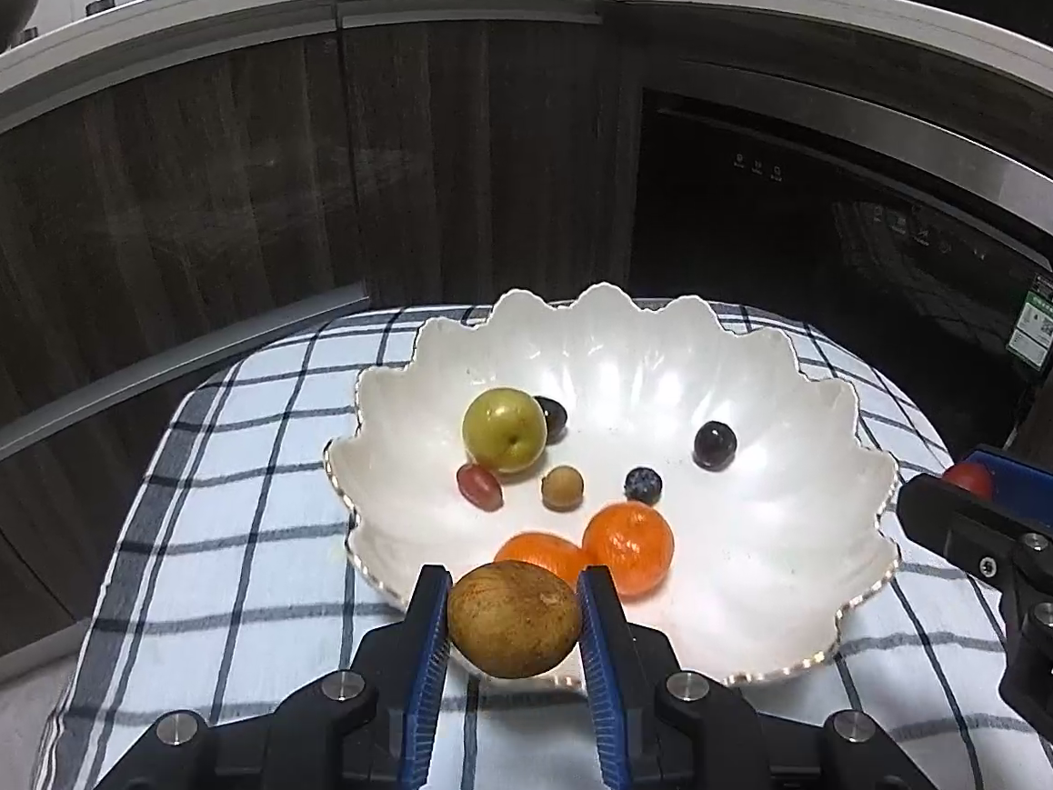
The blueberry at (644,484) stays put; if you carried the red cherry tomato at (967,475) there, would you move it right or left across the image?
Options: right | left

left

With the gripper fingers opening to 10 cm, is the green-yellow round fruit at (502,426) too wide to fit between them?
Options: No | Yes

No

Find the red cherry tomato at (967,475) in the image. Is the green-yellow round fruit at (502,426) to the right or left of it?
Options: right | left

left

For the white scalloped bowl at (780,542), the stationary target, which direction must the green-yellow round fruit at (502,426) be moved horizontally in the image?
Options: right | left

right

